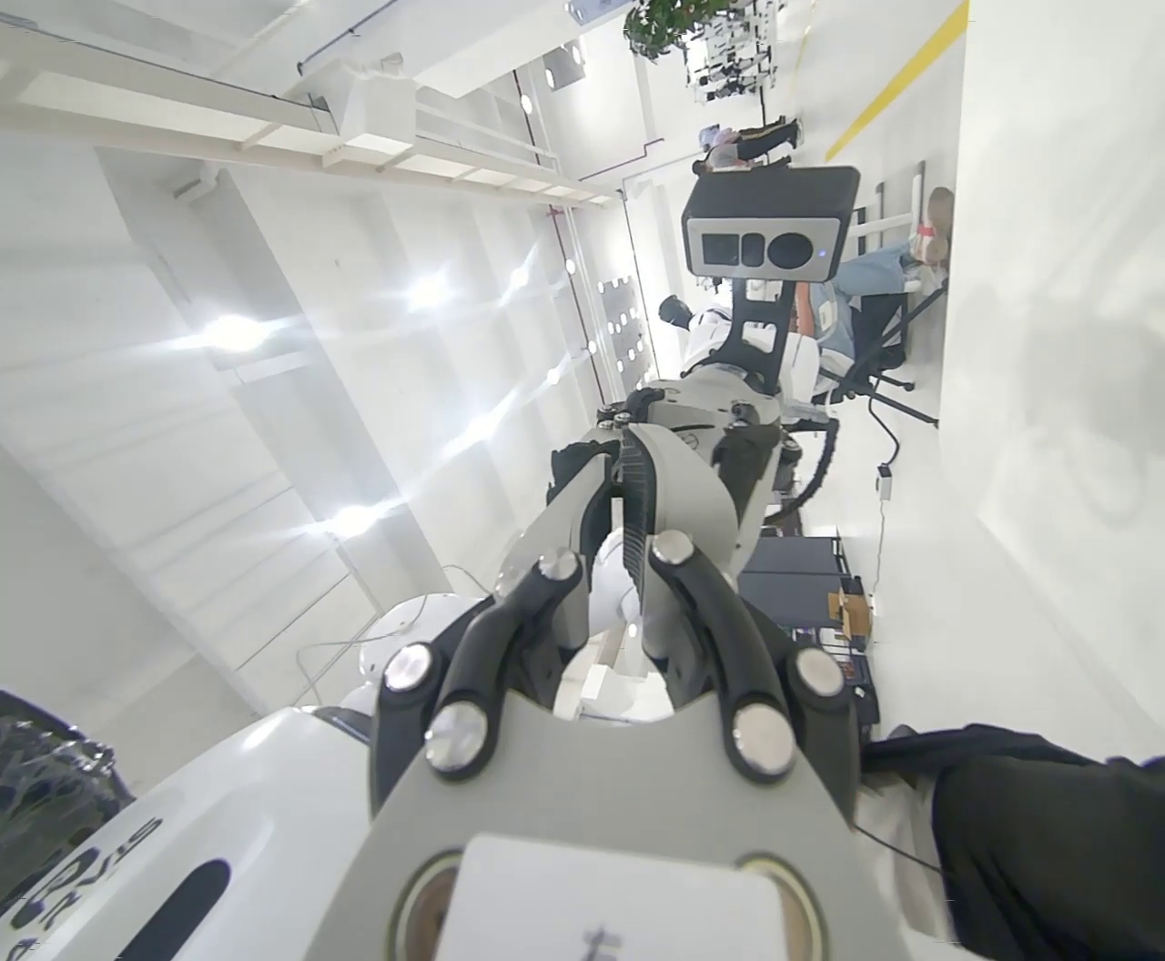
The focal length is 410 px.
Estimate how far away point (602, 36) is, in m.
5.51
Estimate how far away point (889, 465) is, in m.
3.03
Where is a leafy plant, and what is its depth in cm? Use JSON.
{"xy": [653, 28], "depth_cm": 436.7}
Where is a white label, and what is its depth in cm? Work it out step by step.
Pixel: (523, 899)
Edge pixels: (452, 897), (779, 897)
Apparent size = 779 - 452 = 327 px
Physical size ~ 3.8 cm
Depth = focal length * physical size / apparent size = 410 * 3.8 / 327 = 4.8 cm
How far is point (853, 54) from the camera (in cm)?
290.5
